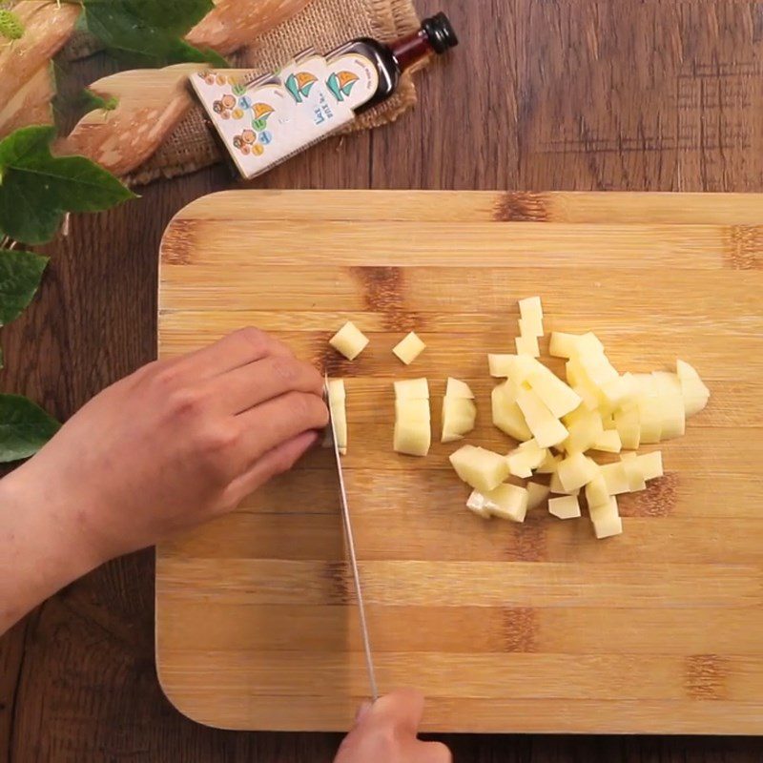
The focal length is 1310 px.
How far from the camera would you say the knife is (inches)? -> ~24.6in
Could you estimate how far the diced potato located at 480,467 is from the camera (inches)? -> ~24.6in
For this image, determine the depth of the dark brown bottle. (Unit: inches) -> ~26.1in
